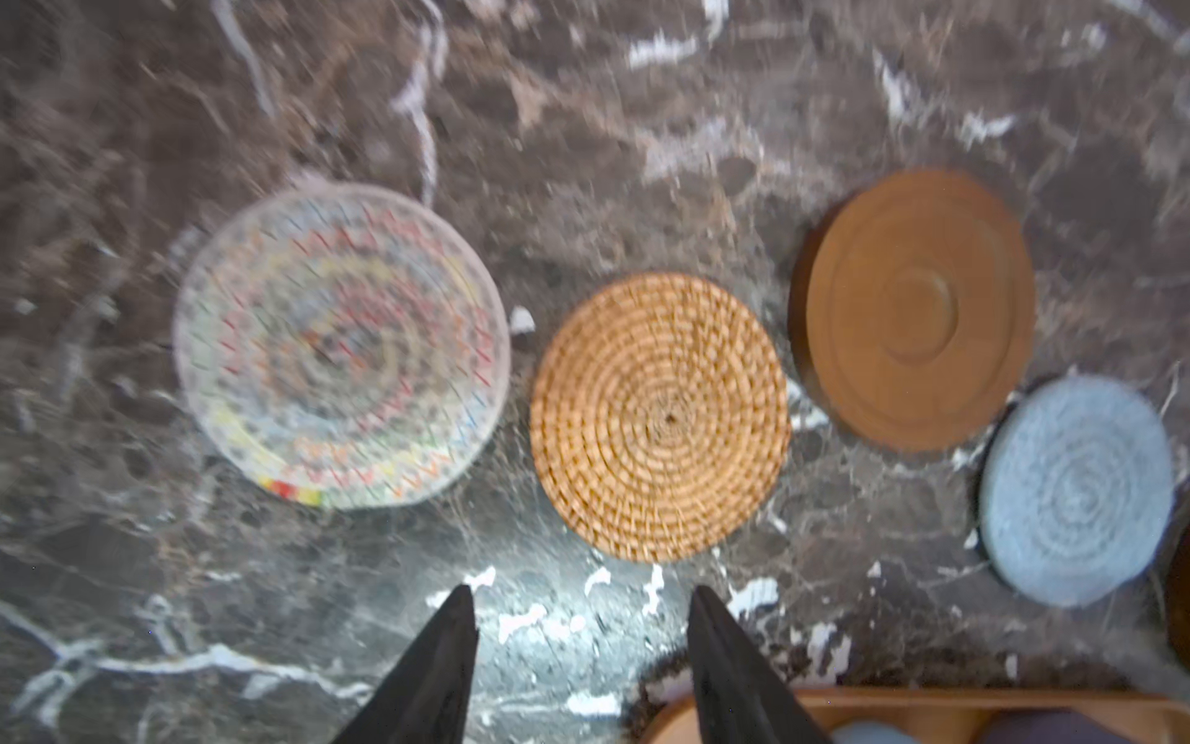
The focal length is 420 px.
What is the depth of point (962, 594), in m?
0.198
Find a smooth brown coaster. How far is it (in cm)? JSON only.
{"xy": [911, 298], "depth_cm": 17.4}
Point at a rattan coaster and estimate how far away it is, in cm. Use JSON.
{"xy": [659, 394], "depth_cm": 16.3}
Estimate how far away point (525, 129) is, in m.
0.154
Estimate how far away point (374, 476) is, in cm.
14.7
